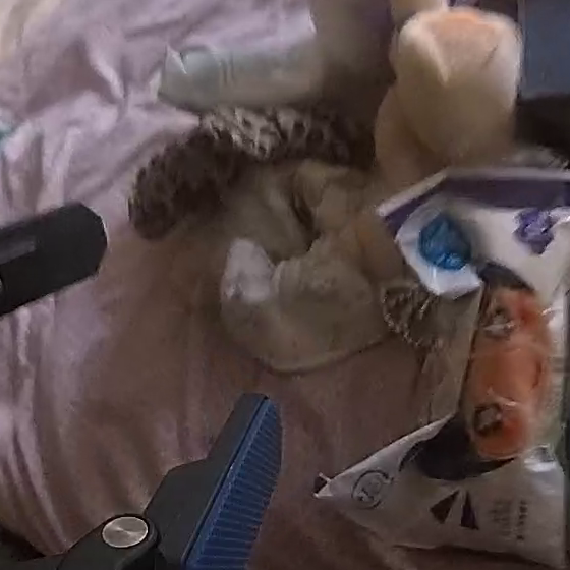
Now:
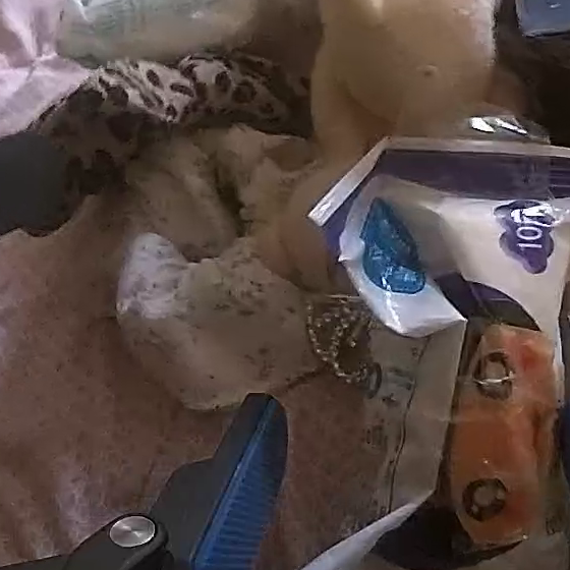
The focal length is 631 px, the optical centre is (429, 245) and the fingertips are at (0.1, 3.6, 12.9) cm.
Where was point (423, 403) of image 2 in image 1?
[454, 348]
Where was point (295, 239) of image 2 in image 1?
[368, 241]
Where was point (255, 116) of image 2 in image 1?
[322, 153]
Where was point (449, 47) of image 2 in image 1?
[488, 105]
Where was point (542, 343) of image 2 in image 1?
[538, 305]
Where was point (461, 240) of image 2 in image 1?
[487, 235]
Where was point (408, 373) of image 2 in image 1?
[449, 329]
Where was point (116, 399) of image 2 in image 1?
[208, 366]
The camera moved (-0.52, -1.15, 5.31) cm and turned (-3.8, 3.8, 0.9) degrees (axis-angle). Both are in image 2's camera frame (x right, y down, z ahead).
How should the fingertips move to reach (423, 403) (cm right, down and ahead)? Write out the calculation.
Same point in image 1: (454, 348)
Lens distortion: small
With the camera's turn undone = (454, 348) rotated by (3.8, -3.8, -0.9) degrees = (413, 305)
Disparity in y = 305 - 403 = -98 px
Pixels from centre = 305 - 245 = 60 px
Depth = (focal length * move down - pixels from centre * move ahead) / disparity = (631 * (-1.15) - 60 * 5.31) / (-98) = (-725.65 - 318.6) / (-98) = -1044.25 / (-98) = 10.7 cm
Right of the camera = (x - centre x) * depth / focal length = (423 - 429) * 10.7 / 631 = -0.1 cm
Down from the camera = (y - centre y) * depth / focal length = (403 - 245) * 10.7 / 631 = 2.7 cm
Offset = (right, down, depth) - fingertips = (-0.1, 2.7, 10.7) - (0.1, 3.6, 12.9) = (-0.2, -0.9, -2.2) cm
Between the fingers? maybe
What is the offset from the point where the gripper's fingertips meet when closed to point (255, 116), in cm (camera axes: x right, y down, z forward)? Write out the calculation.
Same point in image 1: (322, 153)
Lens distortion: too large to triangulate
Depth by eye ≈ 17.1 cm
Right of the camera ≈ -4.9 cm
Down from the camera ≈ -3.6 cm
Offset = (right, down, depth) - fingertips = (-4.9, -3.6, 17.1) - (0.1, 3.6, 12.9) = (-5.0, -7.2, 4.2) cm
Between the fingers? no
